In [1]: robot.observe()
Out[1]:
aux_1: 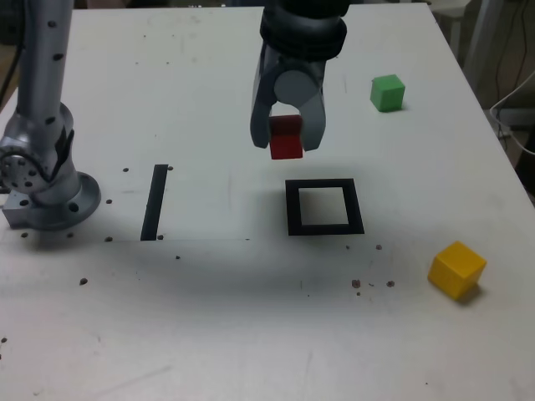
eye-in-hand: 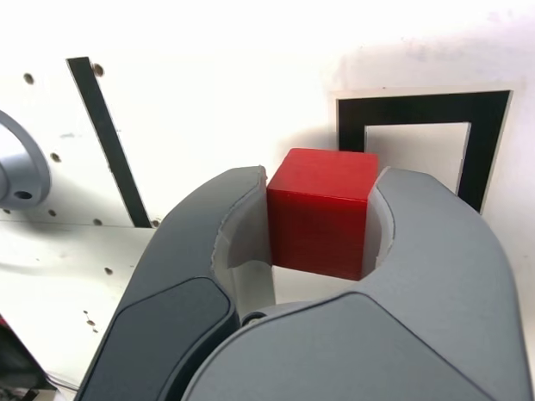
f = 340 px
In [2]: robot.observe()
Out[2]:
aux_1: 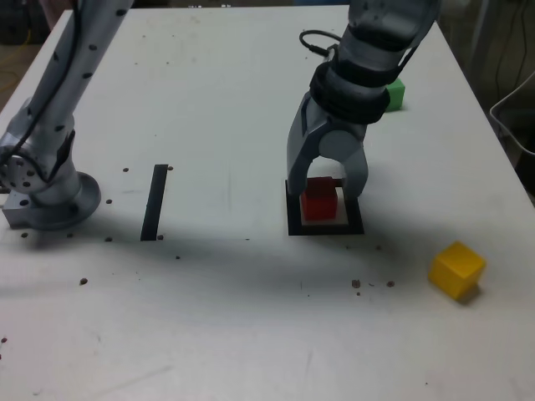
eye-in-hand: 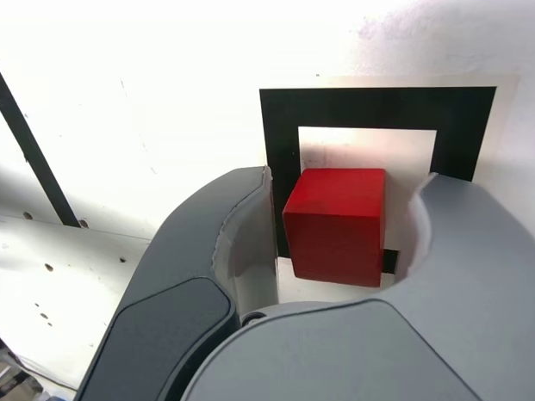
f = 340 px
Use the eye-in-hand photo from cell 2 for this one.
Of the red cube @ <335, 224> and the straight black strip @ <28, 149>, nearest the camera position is the red cube.
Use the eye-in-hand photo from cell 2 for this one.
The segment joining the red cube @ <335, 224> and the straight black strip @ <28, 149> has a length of 228 mm.
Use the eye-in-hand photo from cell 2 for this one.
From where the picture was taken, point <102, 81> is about 186 mm away.
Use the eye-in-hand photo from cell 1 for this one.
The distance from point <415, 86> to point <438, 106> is 19 mm.
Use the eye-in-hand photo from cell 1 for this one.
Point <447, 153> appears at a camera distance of 216 mm.
